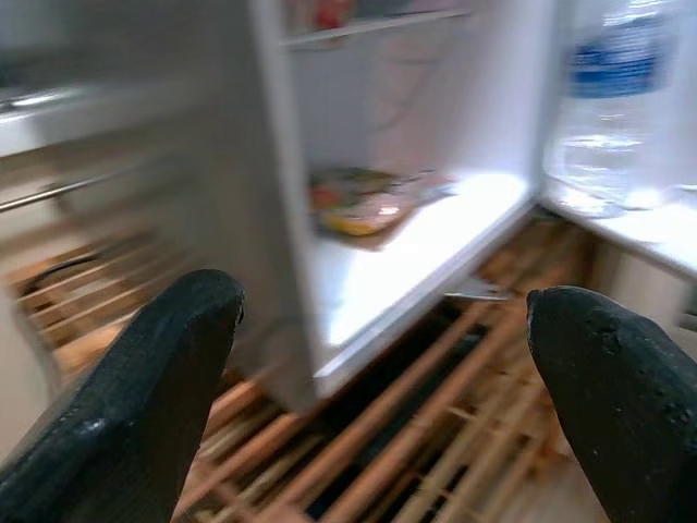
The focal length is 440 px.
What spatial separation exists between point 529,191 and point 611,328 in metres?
0.483

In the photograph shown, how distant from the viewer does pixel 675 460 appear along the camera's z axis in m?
0.061

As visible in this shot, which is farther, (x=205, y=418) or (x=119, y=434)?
(x=205, y=418)

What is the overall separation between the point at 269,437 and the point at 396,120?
1.244 feet

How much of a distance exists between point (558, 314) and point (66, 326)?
52.2cm

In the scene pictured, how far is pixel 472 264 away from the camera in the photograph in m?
0.461

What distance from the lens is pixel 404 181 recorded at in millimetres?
526

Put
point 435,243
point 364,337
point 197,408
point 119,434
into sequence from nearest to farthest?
point 119,434
point 197,408
point 364,337
point 435,243

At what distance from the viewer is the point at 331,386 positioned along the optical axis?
324 millimetres

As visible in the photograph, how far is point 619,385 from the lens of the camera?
0.072m

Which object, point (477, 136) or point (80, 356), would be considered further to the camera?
point (477, 136)

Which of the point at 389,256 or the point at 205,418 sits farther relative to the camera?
the point at 389,256

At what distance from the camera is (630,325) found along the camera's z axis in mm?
73

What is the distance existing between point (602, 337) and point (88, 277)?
0.580m

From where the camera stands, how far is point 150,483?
2.54 inches

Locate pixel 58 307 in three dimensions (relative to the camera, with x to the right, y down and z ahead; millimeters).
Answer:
(-330, 56, 496)

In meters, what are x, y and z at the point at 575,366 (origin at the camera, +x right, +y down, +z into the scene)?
(0.042, 0.020, 0.083)

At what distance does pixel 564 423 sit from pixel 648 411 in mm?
25

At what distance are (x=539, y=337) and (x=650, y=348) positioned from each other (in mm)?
28

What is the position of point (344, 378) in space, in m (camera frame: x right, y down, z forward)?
(-0.005, 0.091, 0.336)

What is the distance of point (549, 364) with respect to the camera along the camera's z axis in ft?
0.304

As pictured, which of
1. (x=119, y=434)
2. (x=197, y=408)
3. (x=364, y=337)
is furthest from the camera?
(x=364, y=337)

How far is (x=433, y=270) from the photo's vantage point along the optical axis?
414 mm
